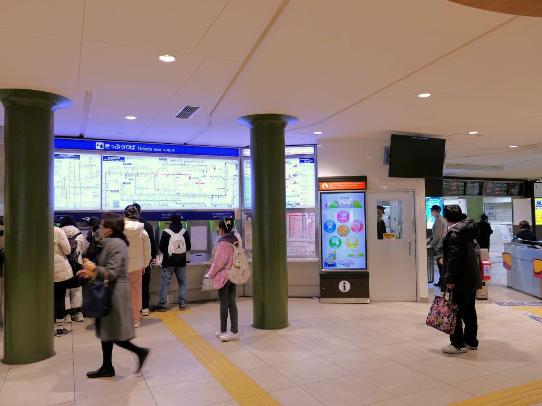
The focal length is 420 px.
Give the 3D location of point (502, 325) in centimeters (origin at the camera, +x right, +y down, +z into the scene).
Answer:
(320, 170, 583)

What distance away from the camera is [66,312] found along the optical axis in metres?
6.26

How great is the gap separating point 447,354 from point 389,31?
11.3ft

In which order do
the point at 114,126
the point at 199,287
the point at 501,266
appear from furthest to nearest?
the point at 501,266
the point at 199,287
the point at 114,126

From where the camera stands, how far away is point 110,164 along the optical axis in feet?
24.5

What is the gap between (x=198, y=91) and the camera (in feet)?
16.0

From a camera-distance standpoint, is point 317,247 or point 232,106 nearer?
point 232,106

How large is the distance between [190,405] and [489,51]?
3941mm

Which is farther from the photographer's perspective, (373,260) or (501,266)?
(501,266)

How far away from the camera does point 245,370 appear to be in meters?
4.22

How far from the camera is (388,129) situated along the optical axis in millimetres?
7001

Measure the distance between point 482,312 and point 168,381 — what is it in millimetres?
5102

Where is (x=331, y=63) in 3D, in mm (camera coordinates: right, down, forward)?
(563, -1309, 3963)

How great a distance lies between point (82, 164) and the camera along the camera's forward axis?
7.27 metres

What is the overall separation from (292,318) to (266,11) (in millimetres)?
4651

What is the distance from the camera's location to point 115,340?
3.89 metres

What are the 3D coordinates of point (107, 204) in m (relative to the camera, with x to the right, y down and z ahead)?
(-2.84, 0.03, 7.42)

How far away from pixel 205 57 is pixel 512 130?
575cm

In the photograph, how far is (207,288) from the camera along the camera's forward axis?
755 cm

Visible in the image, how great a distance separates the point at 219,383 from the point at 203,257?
4.39 m

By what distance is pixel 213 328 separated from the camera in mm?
5883

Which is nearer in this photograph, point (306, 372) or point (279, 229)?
point (306, 372)

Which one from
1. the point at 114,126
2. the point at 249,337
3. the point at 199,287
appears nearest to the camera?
the point at 249,337
